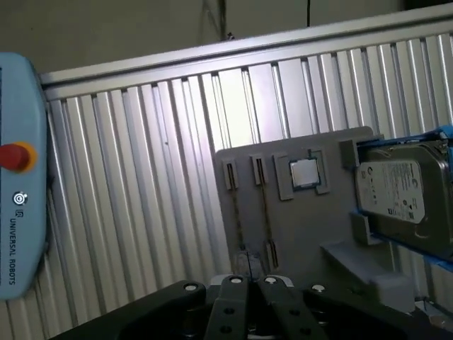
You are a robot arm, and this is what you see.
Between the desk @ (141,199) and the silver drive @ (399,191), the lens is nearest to the silver drive.
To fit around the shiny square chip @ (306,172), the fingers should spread 33 mm.
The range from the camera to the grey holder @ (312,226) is 358 mm.
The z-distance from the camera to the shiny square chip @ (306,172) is 345 mm.
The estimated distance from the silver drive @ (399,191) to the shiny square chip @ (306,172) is 105 mm.
